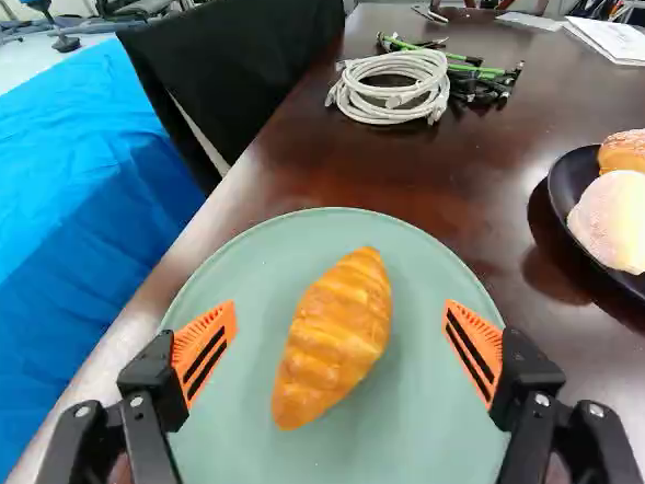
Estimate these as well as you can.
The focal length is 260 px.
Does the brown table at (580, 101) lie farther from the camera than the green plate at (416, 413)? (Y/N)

Y

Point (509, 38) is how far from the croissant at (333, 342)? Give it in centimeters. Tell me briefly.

About 80.8 cm apart.

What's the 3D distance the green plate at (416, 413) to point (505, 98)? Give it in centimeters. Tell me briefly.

48.1 cm or so.

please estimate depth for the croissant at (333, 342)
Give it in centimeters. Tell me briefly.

The camera is 16.0 cm from the croissant at (333, 342).

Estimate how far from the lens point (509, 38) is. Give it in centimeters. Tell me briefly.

Roughly 58.3 cm.

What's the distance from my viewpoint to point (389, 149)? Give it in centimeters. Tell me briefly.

Depth: 35.1 cm.

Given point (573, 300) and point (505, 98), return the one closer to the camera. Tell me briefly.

I'd say point (573, 300).

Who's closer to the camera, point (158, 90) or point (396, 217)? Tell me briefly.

Point (396, 217), it seems.

